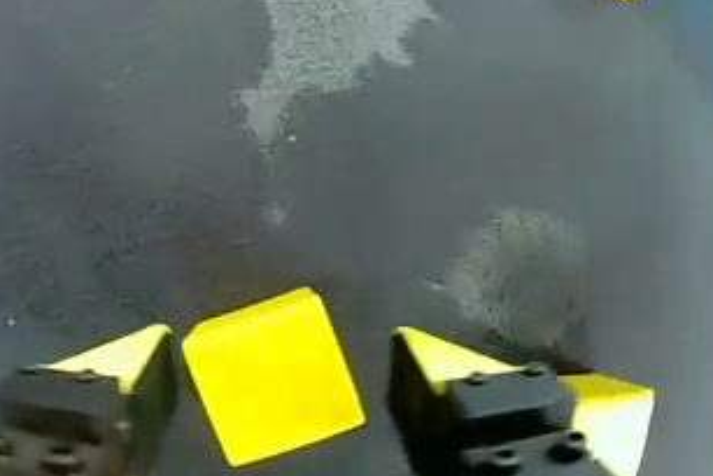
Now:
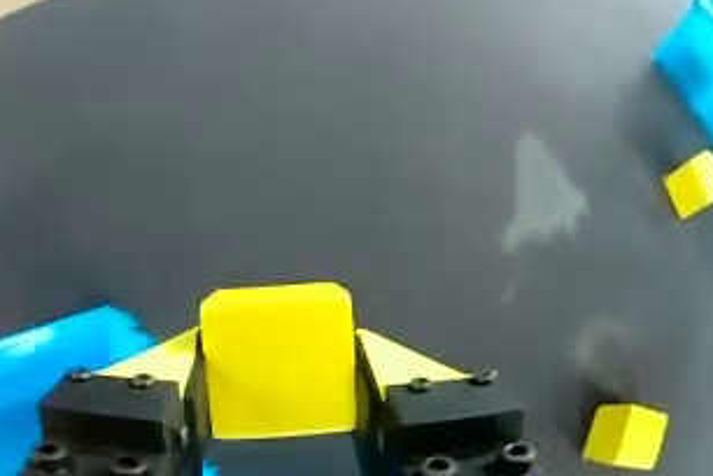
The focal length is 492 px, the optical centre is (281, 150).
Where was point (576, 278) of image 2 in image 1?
[435, 138]
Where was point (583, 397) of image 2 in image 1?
hidden
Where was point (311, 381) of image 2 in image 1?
moved
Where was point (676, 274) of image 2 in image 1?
[634, 90]
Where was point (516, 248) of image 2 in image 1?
[292, 110]
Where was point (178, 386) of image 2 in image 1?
on the gripper
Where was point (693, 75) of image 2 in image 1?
out of view
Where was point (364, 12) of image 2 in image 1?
out of view
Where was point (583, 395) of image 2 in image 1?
hidden
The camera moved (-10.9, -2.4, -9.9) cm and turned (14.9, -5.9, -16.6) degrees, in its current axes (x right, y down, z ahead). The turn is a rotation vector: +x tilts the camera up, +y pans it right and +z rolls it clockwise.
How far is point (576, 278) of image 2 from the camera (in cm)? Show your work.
Match in image 1: (435, 138)
Lens distortion: too large to triangulate
Estimated depth ≈ 22.7 cm
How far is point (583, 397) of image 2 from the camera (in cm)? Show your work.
Match in image 1: hidden, so can't triangulate
Estimated depth ≈ 19.7 cm
